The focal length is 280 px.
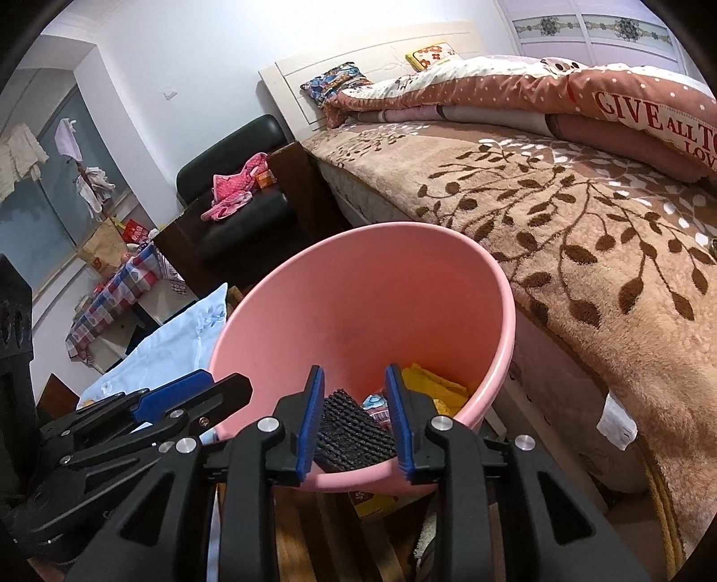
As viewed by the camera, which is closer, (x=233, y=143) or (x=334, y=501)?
(x=334, y=501)

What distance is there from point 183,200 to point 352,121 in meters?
1.249

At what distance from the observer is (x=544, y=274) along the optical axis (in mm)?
168

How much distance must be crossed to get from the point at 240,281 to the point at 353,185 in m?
0.941

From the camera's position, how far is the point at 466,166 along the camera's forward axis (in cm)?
31.0

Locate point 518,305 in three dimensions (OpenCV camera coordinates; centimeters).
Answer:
(12.8, 0.1, 19.1)

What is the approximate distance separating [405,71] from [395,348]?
77.49 inches

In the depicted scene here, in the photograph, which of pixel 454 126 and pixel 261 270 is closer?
pixel 454 126

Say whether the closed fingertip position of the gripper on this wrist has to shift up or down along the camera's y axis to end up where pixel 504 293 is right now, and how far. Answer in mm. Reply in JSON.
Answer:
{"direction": "up", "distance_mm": 42}

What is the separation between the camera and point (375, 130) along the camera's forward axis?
766 millimetres

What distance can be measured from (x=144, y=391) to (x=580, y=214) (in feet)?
1.126

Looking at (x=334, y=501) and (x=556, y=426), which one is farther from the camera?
(x=334, y=501)

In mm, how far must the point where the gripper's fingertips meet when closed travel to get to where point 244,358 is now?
133

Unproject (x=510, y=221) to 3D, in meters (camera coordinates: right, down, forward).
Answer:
(0.136, -0.073, 0.208)

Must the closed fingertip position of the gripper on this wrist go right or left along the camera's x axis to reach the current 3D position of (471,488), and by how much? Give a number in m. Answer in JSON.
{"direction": "right", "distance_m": 0.026}

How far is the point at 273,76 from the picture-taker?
123.7 cm

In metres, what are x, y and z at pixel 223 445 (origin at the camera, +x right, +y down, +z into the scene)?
(-0.041, 0.044, 0.071)

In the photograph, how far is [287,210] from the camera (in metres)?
1.212

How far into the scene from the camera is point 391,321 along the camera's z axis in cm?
29.9

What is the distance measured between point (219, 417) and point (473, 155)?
40.3 centimetres

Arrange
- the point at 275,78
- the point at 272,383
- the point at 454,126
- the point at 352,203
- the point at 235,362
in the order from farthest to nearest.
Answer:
the point at 275,78 > the point at 352,203 > the point at 454,126 > the point at 272,383 > the point at 235,362

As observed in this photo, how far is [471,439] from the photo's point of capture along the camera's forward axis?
67mm

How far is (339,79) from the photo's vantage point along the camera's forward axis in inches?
49.41

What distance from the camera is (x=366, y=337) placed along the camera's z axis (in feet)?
1.043

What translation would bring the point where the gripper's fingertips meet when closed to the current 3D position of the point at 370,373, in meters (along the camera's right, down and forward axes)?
(0.017, 0.052, 0.217)

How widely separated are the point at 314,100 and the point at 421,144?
55.38 inches

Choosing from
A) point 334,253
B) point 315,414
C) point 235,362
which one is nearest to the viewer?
point 315,414
